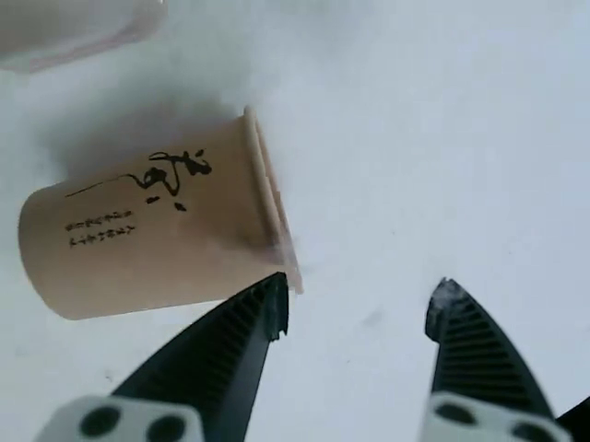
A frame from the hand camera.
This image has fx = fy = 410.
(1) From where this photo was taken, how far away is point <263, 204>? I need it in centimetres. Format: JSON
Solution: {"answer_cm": 13.3}
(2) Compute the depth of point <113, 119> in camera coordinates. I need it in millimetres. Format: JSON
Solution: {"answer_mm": 175}
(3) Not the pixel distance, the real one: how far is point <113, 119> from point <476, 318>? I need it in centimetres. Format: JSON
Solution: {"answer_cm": 15.7}
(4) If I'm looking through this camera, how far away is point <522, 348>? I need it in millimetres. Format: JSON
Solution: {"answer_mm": 303}
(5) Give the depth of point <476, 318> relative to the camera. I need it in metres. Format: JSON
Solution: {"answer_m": 0.105}
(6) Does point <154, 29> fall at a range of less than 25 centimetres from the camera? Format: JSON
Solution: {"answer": true}
